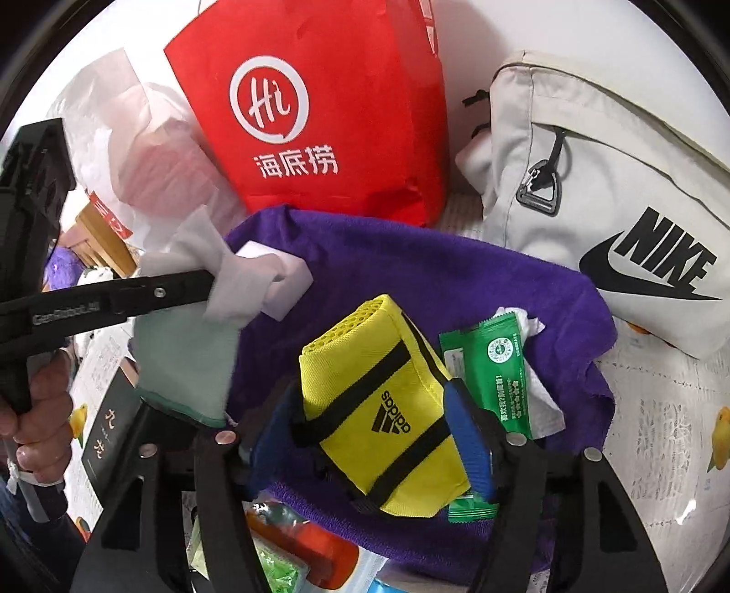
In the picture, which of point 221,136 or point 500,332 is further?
point 221,136

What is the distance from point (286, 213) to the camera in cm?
26.7

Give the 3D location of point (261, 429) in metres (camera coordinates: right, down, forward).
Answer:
(-0.034, 0.037, 0.077)

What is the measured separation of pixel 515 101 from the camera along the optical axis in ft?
0.473

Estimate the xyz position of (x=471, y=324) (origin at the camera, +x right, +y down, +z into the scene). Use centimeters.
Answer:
(7.2, 1.0, 19.4)

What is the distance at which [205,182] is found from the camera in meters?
0.277

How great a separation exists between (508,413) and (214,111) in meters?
0.346

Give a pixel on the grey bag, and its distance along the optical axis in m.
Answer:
(593, 182), 0.127 m

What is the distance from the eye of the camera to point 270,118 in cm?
18.4

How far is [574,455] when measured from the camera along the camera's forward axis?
0.213ft

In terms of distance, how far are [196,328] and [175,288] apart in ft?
0.088

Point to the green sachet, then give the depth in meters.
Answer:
[502, 378], 0.153 meters

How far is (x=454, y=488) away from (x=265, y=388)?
151mm

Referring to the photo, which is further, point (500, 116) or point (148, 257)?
point (500, 116)

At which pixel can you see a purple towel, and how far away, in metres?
(456,283), 0.214 metres

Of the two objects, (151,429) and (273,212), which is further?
(273,212)

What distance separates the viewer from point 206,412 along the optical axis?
13.4 cm

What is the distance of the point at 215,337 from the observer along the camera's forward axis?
0.474 ft

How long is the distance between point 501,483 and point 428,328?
0.146 meters

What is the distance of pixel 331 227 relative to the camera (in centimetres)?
25.2
